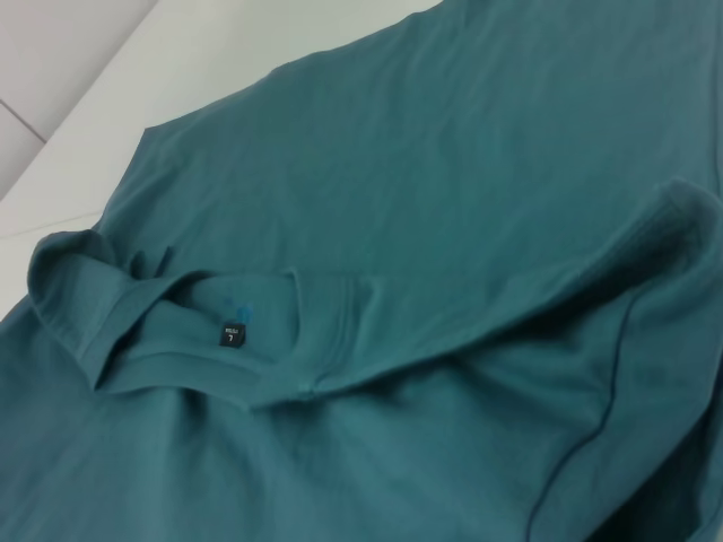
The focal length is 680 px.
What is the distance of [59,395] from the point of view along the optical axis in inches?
17.73

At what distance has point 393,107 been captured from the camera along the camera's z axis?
46.4 centimetres

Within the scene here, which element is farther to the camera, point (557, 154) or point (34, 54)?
point (34, 54)

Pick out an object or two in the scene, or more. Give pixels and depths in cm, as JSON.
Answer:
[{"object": "shirt", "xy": [475, 203], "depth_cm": 35.3}]

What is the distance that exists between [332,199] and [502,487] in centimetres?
23.9

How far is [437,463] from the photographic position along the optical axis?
0.25 m

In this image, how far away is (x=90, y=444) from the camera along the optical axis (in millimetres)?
394

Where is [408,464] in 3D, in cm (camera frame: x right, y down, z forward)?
(1.5, 7.2, 26.0)

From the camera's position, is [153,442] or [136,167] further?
[136,167]

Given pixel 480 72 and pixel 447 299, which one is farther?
pixel 480 72

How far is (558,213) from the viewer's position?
0.32m

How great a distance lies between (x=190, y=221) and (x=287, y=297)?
0.17 m

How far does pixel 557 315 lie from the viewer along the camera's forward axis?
0.27 m

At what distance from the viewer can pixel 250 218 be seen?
470mm

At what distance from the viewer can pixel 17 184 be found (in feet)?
2.86

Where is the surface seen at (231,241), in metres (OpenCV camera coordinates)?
(-0.092, -0.023, 0.463)

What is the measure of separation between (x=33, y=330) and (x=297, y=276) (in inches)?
9.12

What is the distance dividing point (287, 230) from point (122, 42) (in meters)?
0.77
